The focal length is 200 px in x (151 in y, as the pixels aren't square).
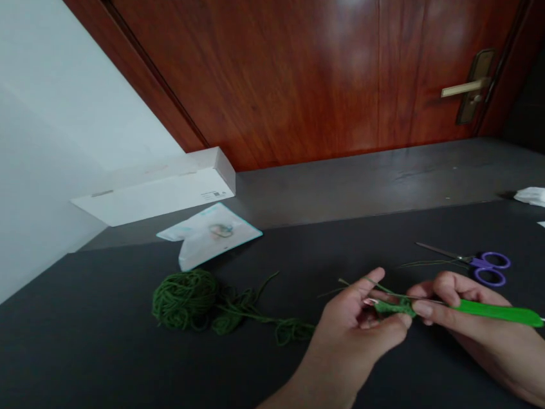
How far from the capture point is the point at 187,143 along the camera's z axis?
29.87 inches

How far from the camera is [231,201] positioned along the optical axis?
63.7cm

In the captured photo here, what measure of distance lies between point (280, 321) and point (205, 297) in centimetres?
12.0

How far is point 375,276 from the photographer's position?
0.21 metres

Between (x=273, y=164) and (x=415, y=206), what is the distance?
55.3 centimetres

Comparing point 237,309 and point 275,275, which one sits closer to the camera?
point 237,309

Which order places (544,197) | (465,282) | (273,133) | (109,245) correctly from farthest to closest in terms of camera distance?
(273,133)
(109,245)
(544,197)
(465,282)

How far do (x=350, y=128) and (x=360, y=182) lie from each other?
0.29m

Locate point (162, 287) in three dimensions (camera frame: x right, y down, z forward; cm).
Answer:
(-15.6, 16.1, 35.0)

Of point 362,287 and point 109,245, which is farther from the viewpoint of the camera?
point 109,245

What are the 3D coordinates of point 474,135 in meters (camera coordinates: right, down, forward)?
(0.687, -0.315, 0.558)

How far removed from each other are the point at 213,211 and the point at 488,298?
1.668 ft

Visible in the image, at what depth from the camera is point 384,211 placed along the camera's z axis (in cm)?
39.3

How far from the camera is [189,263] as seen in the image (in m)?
0.42

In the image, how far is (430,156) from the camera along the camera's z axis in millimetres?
537

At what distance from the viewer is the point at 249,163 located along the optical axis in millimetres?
817

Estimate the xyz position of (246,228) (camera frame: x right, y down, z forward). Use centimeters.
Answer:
(-5.2, 6.8, 47.5)

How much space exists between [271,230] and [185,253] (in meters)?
0.17

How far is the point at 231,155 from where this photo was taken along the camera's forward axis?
79.2 centimetres

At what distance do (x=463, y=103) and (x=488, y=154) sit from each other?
22.9 centimetres

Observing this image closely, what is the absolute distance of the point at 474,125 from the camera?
0.53 metres

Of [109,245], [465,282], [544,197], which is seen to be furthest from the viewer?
[109,245]
